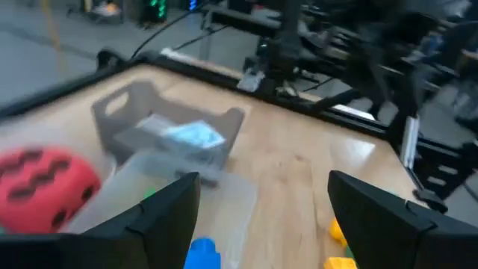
* **sensor-to-red die located at (45,186) distance:** 20.2 cm
* **the red die located at (45,186) lateral position vs fingertips:** left by 17.6 cm
* **end-effector offset to the blue brick located at (202,252):** left by 4.9 cm, down by 13.4 cm, forward by 8.9 cm
* **the red die located at (45,186) vertical offset from gripper line, end-effector frame:** down by 5.3 cm
